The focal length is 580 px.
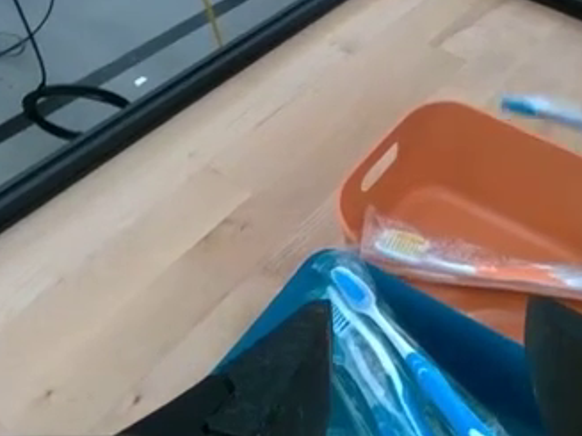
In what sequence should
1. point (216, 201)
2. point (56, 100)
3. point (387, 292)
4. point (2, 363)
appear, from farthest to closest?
point (56, 100)
point (216, 201)
point (2, 363)
point (387, 292)

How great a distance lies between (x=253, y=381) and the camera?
2.92 inches

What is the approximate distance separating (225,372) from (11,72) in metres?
2.065

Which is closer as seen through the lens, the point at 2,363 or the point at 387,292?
the point at 387,292

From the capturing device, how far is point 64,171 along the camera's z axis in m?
0.443

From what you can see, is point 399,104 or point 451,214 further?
point 399,104

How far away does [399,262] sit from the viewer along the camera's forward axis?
0.326 metres

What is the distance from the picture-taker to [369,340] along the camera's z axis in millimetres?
294

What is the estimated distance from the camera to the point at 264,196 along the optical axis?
444 mm

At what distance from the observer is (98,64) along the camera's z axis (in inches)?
77.15

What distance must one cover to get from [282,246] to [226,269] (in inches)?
1.64

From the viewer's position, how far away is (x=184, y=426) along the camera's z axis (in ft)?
0.210

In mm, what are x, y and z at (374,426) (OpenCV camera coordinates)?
(42, 103, 282)

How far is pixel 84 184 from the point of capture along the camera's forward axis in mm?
448

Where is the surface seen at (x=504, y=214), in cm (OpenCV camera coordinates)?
(15.9, -0.3, 41.3)

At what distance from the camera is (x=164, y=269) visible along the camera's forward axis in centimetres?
40.0

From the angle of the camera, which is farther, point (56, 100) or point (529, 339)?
point (56, 100)

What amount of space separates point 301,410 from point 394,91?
0.478m

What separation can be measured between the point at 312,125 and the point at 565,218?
0.722 feet

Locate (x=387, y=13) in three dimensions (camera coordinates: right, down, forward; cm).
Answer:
(10.4, -22.0, 61.0)

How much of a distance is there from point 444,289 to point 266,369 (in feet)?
1.009

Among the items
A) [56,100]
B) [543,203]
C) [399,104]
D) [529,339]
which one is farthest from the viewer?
[56,100]

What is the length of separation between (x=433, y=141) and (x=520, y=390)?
0.184m
